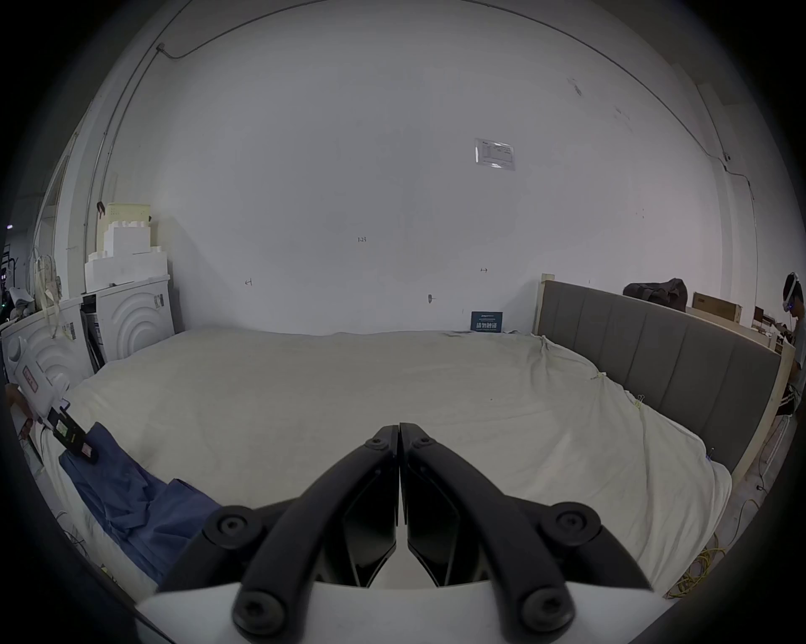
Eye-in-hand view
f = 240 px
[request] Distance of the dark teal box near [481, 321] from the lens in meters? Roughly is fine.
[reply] 1.22 m
